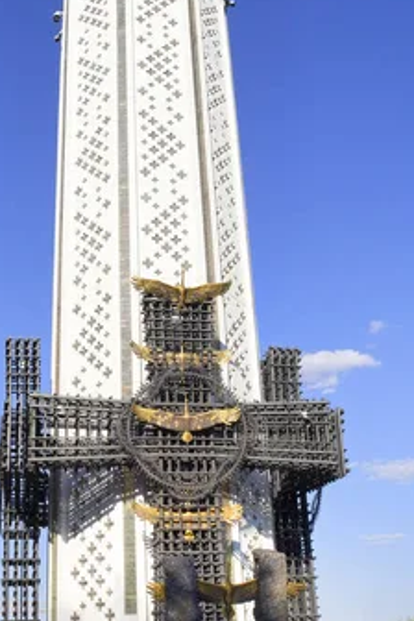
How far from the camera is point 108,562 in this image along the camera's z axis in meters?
19.2

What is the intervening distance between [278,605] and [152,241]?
36.2 ft

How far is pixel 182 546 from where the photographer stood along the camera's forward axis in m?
17.9

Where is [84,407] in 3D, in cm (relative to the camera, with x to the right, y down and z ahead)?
(-268, 211, 1868)

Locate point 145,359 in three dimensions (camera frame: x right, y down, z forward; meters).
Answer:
(-1.43, 1.13, 19.86)

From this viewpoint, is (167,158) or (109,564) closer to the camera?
(109,564)

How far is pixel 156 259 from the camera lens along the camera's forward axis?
73.0 ft

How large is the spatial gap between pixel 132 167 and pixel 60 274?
3416 millimetres

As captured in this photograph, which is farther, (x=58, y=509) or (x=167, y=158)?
(x=167, y=158)

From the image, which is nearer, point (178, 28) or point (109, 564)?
point (109, 564)

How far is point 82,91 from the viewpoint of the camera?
24659 millimetres

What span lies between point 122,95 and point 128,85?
0.29 m

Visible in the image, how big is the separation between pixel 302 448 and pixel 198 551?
372 cm

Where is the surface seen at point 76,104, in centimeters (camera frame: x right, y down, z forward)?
(-368, -578, 2459)

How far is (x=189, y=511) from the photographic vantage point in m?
18.3

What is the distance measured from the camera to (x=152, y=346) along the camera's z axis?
19.9m

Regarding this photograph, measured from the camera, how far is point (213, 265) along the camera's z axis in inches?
887

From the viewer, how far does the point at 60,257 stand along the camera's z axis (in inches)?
904

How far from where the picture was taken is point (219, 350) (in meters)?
20.7

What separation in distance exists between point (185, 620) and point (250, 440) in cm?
624

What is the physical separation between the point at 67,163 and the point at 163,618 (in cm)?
1261
